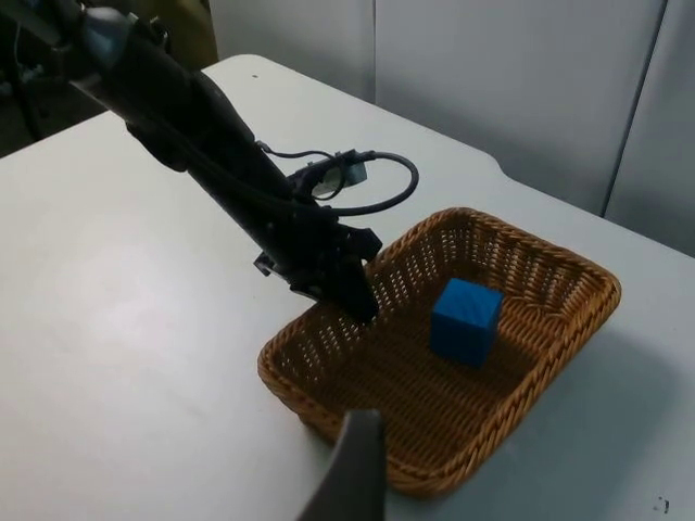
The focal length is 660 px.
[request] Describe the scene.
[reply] A brown woven basket holding a blue block sits on a white table. A black robot arm reaches in from the upper left, with its end at the basket's edge. Pale grey panels stand behind the table, and a blurry dark shape juts in from the bottom of the view.
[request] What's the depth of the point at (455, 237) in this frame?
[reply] The camera is 68.5 centimetres from the point at (455, 237).
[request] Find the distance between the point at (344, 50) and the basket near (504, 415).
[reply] They're about 72.7 centimetres apart.
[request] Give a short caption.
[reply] Robot arm reaching into a wicker basket
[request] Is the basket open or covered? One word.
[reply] Open
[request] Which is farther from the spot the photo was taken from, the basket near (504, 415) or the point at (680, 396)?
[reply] That's the point at (680, 396).
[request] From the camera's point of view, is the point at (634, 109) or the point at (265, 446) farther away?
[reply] The farther one is the point at (634, 109).
